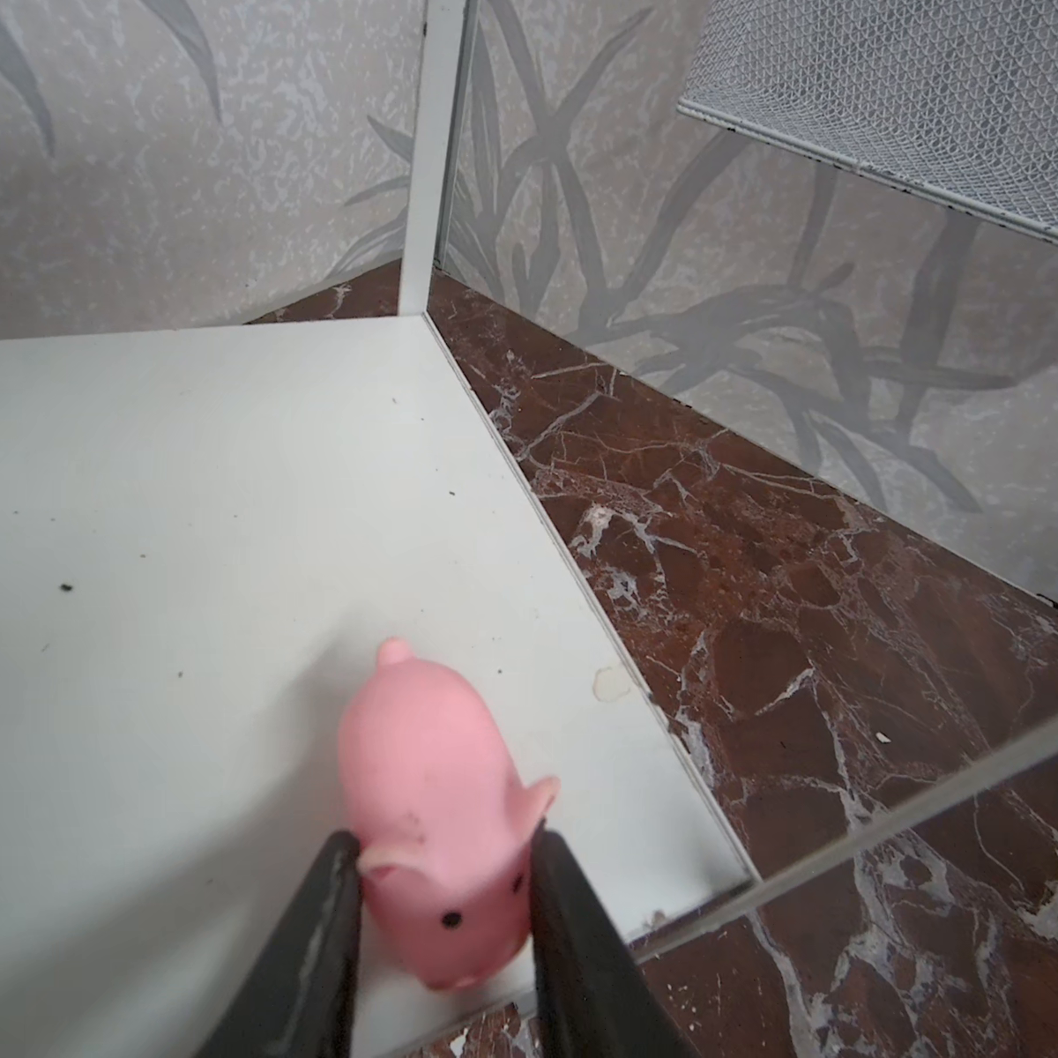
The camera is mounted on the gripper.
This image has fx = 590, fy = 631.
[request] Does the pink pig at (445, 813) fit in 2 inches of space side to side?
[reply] yes
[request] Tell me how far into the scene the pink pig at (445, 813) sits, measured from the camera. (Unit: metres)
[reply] 0.089 metres
